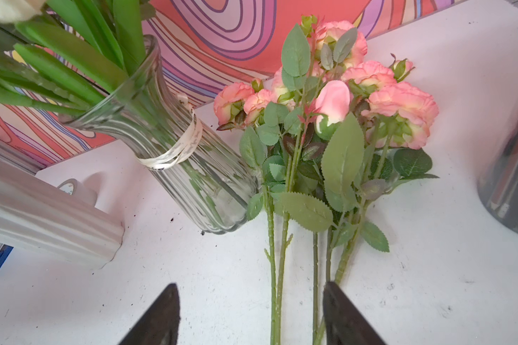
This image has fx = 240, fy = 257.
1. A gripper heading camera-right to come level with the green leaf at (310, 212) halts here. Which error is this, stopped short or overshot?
Stopped short
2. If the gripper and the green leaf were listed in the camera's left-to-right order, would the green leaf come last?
Yes
